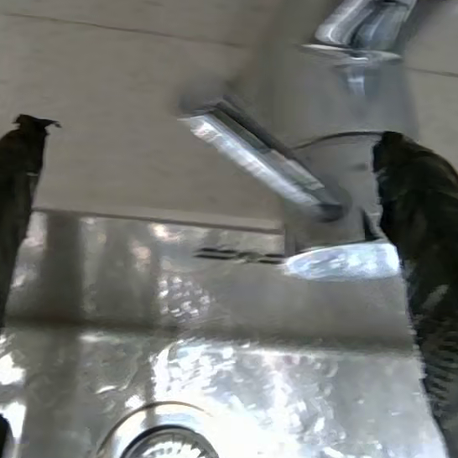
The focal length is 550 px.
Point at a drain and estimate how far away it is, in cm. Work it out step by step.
Pixel: (170, 447)
Opposite edges: (129, 447), (212, 448)
Span in pixels = sqrt((212 - 129)^2 + (448 - 447)^2) = 83 px
Actual span ≈ 6.0 cm
Depth = focal length * actual span / span in pixels = 550 * 6.0 / 83 = 39.8 cm
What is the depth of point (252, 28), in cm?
28.1
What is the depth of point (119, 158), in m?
0.24
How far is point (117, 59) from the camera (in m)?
0.26
